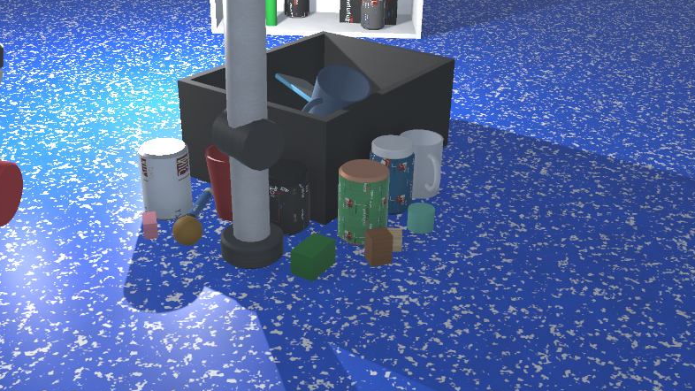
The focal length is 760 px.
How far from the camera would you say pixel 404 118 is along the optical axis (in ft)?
4.254

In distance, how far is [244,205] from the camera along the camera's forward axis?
1.033m

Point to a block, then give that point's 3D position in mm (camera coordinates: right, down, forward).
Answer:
[378, 246], at (44, 71, 1061)

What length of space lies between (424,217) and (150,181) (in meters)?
0.414

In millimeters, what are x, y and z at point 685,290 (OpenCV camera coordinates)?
(463, 130, 1034)

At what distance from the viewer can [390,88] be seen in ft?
4.071

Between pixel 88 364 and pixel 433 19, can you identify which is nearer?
pixel 88 364

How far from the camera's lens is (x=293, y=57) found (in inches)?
57.71

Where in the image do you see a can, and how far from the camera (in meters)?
(165, 178), 1.143 meters

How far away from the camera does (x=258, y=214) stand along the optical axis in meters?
1.042

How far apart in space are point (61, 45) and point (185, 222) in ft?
3.701

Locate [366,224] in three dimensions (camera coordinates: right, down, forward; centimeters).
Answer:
(2.8, 4.2, 110.3)

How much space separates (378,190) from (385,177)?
0.022 meters

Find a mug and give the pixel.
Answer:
(425,162)

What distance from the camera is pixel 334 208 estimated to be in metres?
1.186

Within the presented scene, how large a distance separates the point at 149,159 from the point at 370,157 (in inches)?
13.08

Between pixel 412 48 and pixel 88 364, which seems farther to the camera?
pixel 412 48

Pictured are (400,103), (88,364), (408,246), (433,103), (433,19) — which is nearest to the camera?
(88,364)

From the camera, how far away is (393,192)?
1.187 metres

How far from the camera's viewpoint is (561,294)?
1021 mm
